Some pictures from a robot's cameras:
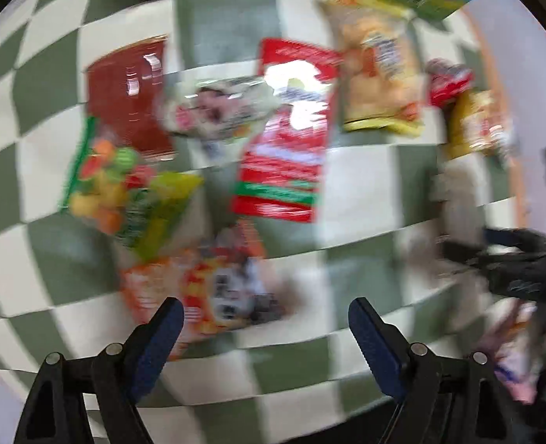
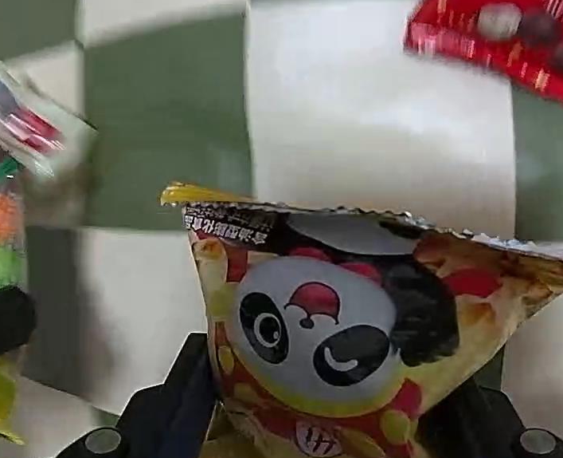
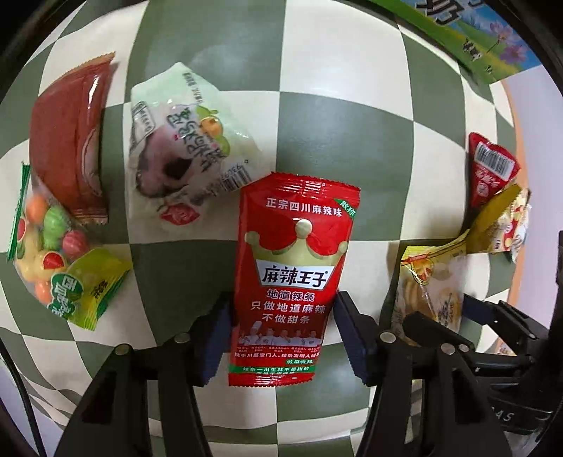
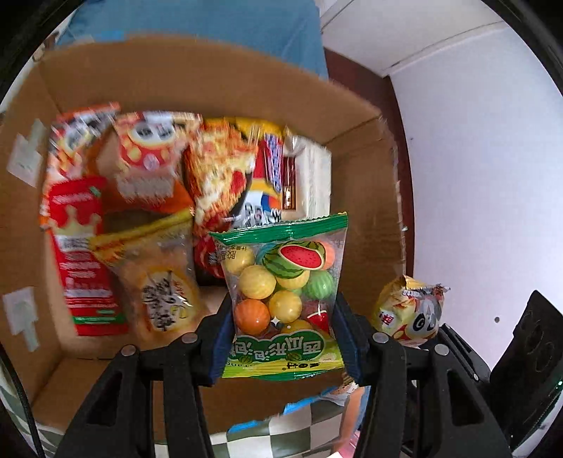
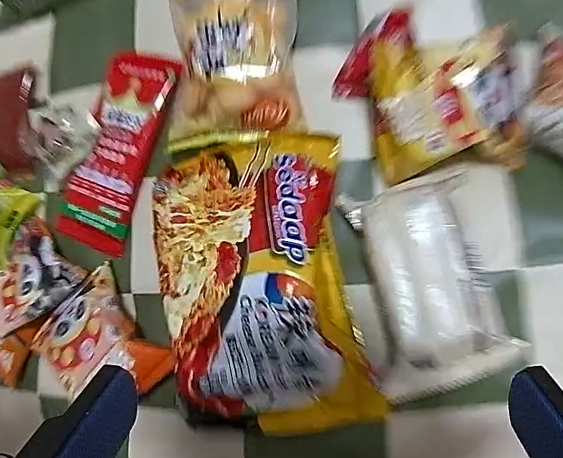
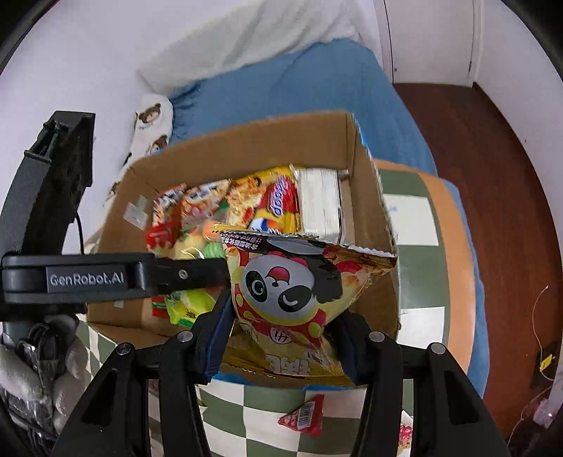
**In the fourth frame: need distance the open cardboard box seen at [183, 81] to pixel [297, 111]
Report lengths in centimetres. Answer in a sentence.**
The Euclidean distance from the open cardboard box seen at [183, 81] to pixel [297, 111] measures 11.5cm.

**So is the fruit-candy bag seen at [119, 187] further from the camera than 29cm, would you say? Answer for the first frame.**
no

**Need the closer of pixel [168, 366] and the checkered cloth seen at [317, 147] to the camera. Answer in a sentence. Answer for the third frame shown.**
Comparing pixel [168, 366] with the checkered cloth seen at [317, 147], the nearer to the camera is pixel [168, 366].

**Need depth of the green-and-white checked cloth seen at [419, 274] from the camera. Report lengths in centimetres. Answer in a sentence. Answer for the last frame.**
The green-and-white checked cloth seen at [419, 274] has a depth from the camera of 20.5cm.

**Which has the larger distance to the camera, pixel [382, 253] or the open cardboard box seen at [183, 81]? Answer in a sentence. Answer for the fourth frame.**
Checking pixel [382, 253] against the open cardboard box seen at [183, 81], the farther from the camera turns out to be pixel [382, 253].

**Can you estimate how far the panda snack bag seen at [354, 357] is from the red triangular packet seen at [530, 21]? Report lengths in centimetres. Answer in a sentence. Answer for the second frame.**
The distance of the red triangular packet seen at [530, 21] from the panda snack bag seen at [354, 357] is about 12.3cm.

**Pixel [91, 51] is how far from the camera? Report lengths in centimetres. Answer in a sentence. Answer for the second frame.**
Relative to the camera, pixel [91, 51] sits at a depth of 18.7cm.

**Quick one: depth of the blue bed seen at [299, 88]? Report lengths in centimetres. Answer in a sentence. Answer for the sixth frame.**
The depth of the blue bed seen at [299, 88] is 79.3cm.

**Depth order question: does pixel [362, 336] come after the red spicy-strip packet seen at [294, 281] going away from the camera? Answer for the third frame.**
no

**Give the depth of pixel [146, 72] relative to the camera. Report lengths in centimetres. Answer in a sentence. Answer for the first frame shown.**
The picture puts pixel [146, 72] at a depth of 11.4cm.

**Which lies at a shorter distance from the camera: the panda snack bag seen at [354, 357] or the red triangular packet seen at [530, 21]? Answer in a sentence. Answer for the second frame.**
Between the panda snack bag seen at [354, 357] and the red triangular packet seen at [530, 21], the one that comes first in depth is the panda snack bag.

